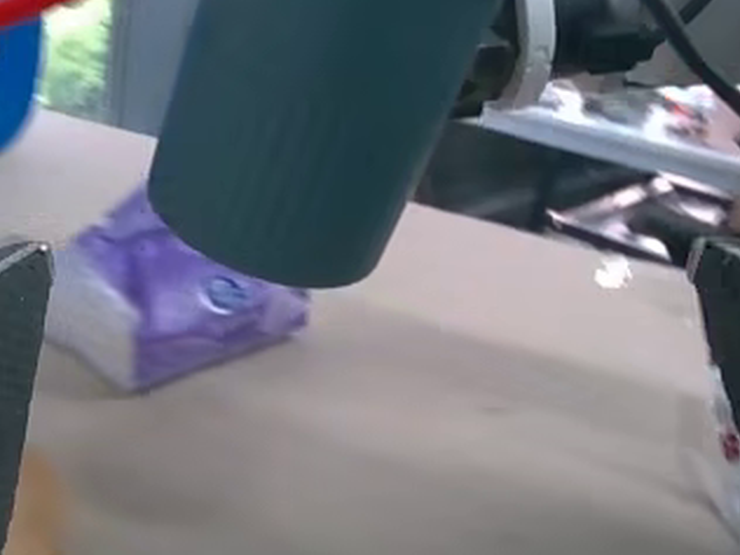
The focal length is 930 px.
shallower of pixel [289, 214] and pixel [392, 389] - Pixel [289, 214]
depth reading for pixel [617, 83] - 15 inches
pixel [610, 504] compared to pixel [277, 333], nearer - Pixel [610, 504]
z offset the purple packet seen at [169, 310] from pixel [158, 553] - 3 inches
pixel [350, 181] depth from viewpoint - 10 inches
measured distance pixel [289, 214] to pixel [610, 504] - 8 inches
